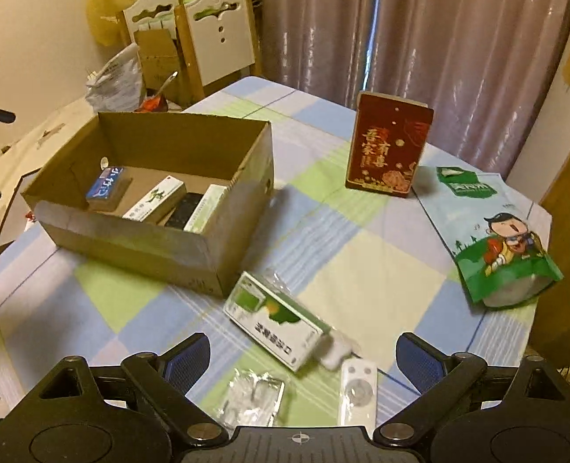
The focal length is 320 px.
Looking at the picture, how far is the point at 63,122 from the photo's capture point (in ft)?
4.402

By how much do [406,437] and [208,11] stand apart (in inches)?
55.83

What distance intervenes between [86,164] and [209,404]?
1.494ft

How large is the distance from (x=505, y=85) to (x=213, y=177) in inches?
49.00

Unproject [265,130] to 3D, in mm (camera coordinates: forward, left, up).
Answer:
(430, 27, 137)

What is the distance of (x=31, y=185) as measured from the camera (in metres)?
0.391

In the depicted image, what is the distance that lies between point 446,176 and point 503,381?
0.542m

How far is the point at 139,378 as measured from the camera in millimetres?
74

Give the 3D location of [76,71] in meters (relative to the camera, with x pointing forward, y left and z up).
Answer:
(1.379, 1.139, 0.892)

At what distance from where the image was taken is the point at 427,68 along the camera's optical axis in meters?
1.269

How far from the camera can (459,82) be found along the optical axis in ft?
3.940

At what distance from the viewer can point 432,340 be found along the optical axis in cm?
36.5

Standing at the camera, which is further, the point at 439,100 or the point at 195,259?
the point at 439,100

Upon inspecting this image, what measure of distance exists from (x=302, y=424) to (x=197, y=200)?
1.181ft

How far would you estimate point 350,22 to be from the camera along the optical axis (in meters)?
1.341

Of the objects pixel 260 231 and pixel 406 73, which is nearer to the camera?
pixel 260 231

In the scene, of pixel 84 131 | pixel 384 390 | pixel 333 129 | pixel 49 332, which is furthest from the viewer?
pixel 333 129

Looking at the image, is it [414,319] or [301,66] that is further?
[301,66]

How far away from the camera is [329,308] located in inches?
15.79

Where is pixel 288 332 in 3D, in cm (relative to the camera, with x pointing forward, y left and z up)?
(33.9, -0.4, -10.8)

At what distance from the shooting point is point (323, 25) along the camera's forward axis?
142.2cm

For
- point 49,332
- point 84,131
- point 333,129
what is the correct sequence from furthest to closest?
point 333,129 → point 84,131 → point 49,332

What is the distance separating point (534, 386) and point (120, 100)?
1.459 meters
